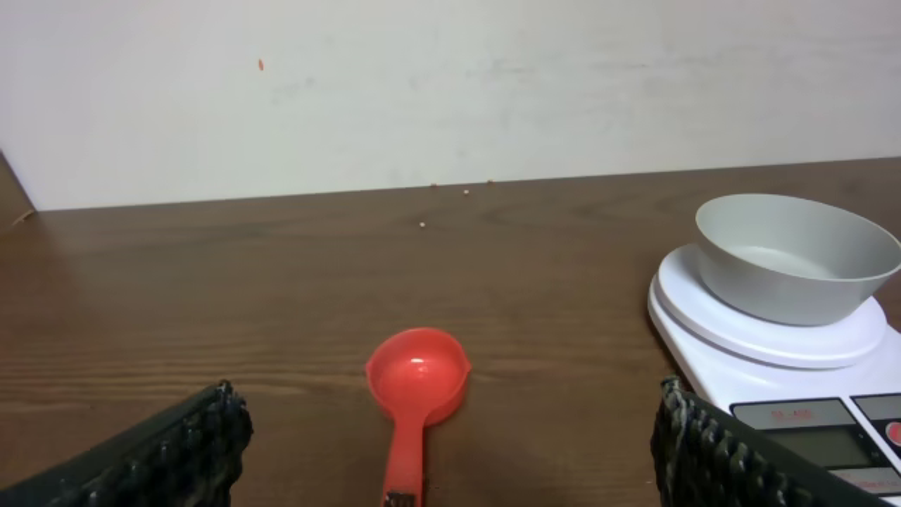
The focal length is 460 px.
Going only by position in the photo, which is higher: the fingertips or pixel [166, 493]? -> the fingertips
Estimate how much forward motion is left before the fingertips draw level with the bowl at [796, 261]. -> 24.1 cm
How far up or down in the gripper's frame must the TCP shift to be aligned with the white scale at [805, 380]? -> down by 11.9 cm
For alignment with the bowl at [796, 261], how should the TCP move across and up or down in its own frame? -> right by 26.4 cm and down by 8.6 cm
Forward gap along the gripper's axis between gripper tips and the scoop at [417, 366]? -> 17.5 cm
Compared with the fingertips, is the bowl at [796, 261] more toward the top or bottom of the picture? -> top
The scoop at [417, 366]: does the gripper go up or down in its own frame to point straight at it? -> down
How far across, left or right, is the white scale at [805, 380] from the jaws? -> right by 21.5 cm
